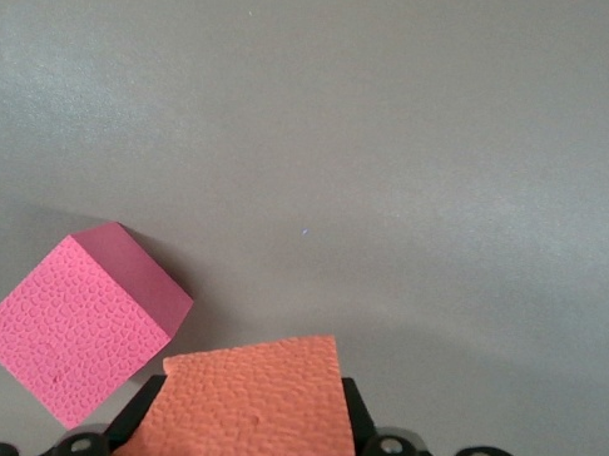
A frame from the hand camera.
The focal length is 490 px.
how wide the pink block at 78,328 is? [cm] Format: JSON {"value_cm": 8.0}
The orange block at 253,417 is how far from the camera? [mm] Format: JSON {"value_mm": 117}
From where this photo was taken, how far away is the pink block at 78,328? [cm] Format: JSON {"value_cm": 19.8}
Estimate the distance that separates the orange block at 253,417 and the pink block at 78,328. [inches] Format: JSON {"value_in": 4.4}
